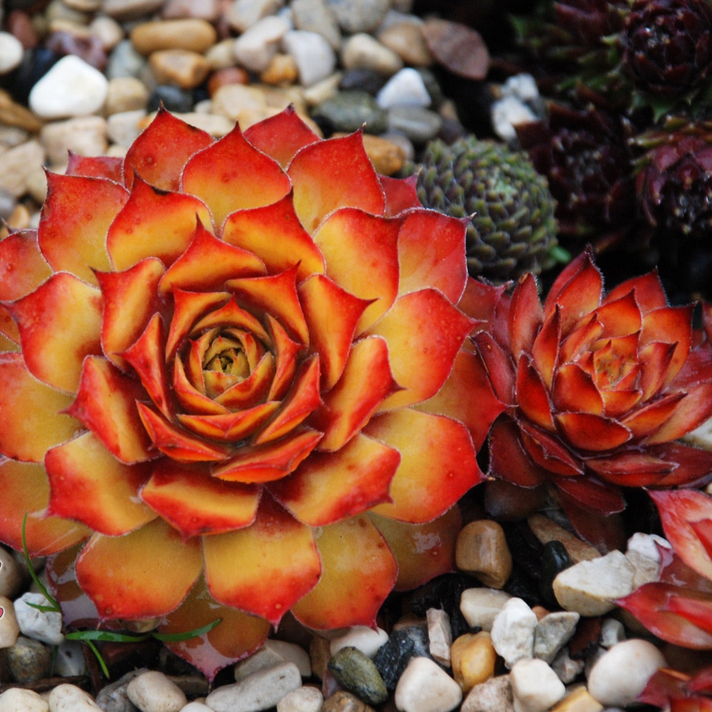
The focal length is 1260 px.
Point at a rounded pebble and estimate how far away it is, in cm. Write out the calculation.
Position in the image: (69, 89)
Edge pixels: (29, 102), (105, 78)
Apparent size = sqrt((105 - 29)^2 + (102 - 78)^2) = 80 px
Real size ≈ 2.1 cm
Distance from the camera = focal length * real size / apparent size = 1260 * 2.1 / 80 = 33.1 cm
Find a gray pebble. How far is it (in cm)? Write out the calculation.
Position in the image: (352, 113)
Edge pixels: (315, 107), (386, 118)
Apparent size = sqrt((386 - 315)^2 + (118 - 107)^2) = 72 px
Real size ≈ 1.9 cm
Distance from the camera = focal length * real size / apparent size = 1260 * 1.9 / 72 = 33.2 cm
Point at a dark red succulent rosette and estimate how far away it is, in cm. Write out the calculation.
Position in the image: (585, 170)
Edge pixels: (555, 103), (614, 243)
Apparent size = sqrt((614 - 555)^2 + (243 - 103)^2) = 152 px
Real size ≈ 3.8 cm
Distance from the camera = focal length * real size / apparent size = 1260 * 3.8 / 152 = 31.5 cm
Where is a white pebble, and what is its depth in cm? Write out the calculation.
Position in the image: (594, 585)
Edge pixels: (556, 599), (633, 568)
Apparent size = sqrt((633 - 556)^2 + (599 - 568)^2) = 83 px
Real size ≈ 1.6 cm
Distance from the camera = focal length * real size / apparent size = 1260 * 1.6 / 83 = 24.3 cm
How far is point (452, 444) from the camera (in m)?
0.24
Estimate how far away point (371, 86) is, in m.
0.34
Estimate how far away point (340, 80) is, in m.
0.34
